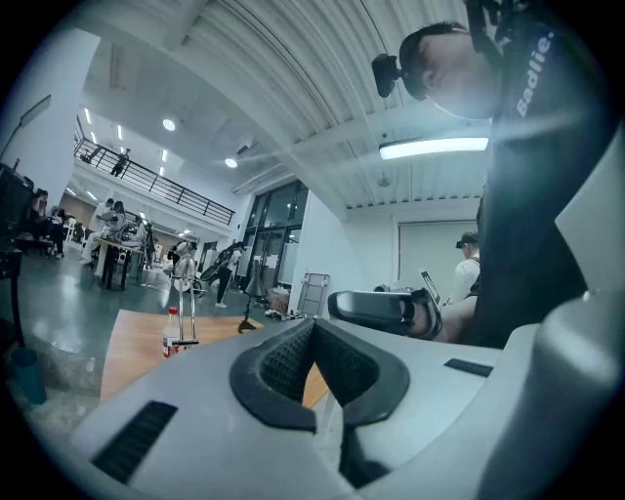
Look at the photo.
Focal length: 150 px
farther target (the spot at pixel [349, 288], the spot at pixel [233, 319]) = the spot at pixel [349, 288]
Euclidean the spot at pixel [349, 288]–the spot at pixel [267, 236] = 3.6 m
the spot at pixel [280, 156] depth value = 1.7 m
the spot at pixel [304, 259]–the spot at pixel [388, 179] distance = 2.6 m
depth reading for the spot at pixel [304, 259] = 3.7 m
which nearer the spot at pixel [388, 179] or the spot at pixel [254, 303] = the spot at pixel [388, 179]
